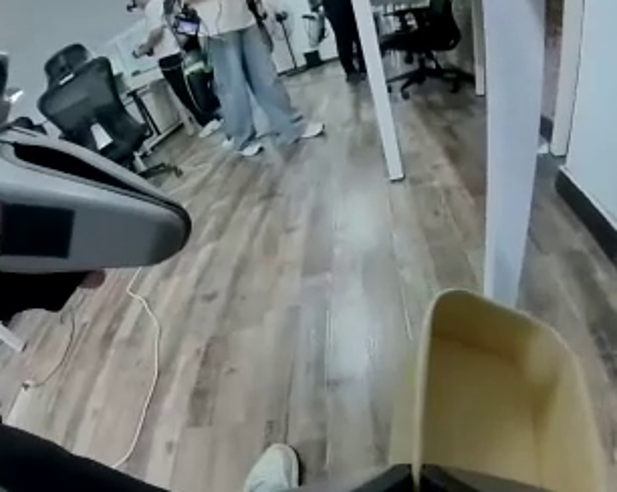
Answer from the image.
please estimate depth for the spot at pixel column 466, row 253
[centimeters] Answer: Depth: 77.7 cm.
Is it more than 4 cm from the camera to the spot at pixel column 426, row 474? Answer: yes
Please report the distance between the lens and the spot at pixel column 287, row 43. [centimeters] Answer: Around 540.0 cm.
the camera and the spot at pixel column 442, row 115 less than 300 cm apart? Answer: yes
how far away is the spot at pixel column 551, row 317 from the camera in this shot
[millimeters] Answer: I'd estimate 520 mm.
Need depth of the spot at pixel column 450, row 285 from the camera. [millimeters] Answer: 713 mm from the camera.
